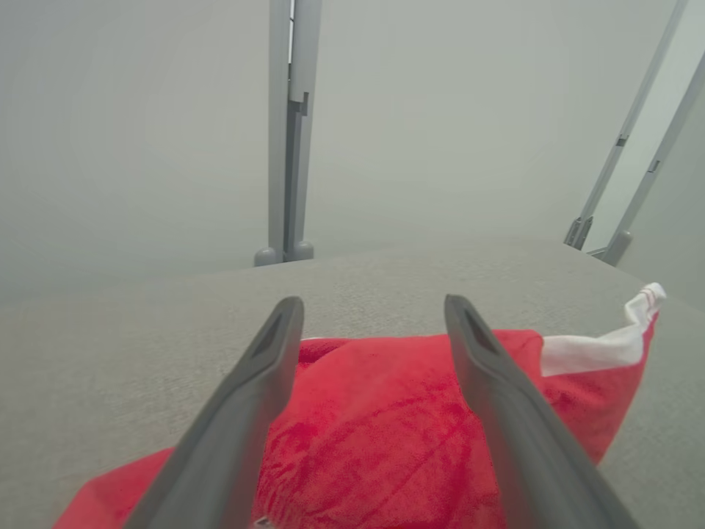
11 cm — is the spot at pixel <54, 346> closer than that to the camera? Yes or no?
No

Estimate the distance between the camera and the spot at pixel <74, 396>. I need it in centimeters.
About 21.1 cm

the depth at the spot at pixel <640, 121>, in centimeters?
About 99.6 cm

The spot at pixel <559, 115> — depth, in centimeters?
About 87.8 cm

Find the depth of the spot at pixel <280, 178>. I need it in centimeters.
About 64.1 cm

